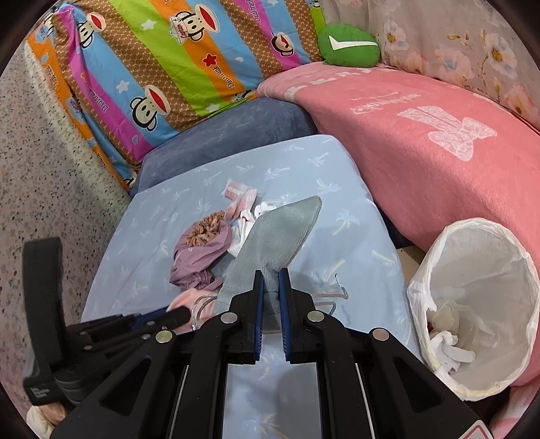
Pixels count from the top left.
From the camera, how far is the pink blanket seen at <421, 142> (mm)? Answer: about 301 mm
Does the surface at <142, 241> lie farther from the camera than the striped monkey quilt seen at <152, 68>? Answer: no
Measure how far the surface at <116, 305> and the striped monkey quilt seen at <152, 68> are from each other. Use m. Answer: about 0.931 m
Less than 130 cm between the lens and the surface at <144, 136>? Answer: yes
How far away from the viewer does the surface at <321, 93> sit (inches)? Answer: about 22.6 in
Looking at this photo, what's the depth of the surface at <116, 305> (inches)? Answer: about 12.6 in
